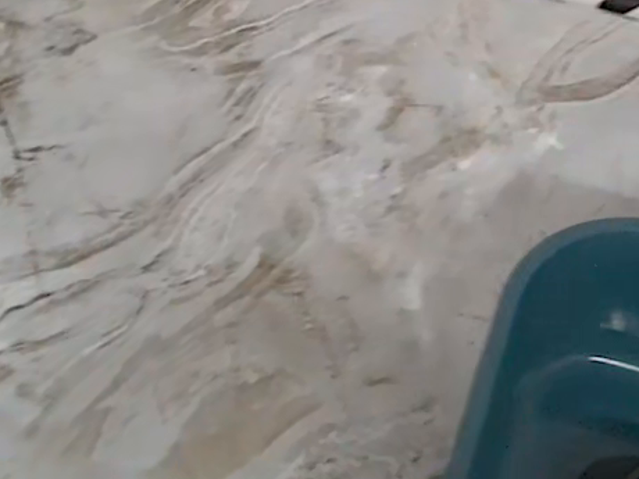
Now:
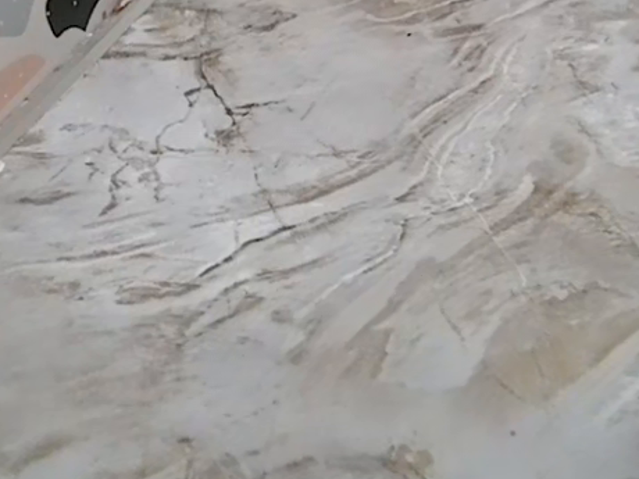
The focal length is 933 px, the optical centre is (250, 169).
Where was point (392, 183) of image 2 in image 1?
[142, 250]
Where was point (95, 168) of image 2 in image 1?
out of view
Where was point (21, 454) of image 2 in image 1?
out of view
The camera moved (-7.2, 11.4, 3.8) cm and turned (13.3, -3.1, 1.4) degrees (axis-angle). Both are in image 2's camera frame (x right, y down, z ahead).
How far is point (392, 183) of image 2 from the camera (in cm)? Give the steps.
Same point in image 1: (142, 250)
Lens distortion: small
Corrected for the turn = (142, 250) rotated by (-13.3, 3.1, -1.4) degrees = (194, 478)
Shift in y = 478 - 183 = 295 px
Pixels from centre = 478 - 169 = 309 px
Depth = (focal length × move down - pixels from centre × move ahead) / shift = (933 × 11.4 - 309 × 3.8) / 295 = (10636.2 - 1174.2) / 295 = 9462 / 295 = 32.1 cm
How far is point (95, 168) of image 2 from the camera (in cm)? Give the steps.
Same point in image 1: out of view, so can't triangulate
Depth by eye ≈ 35.5 cm
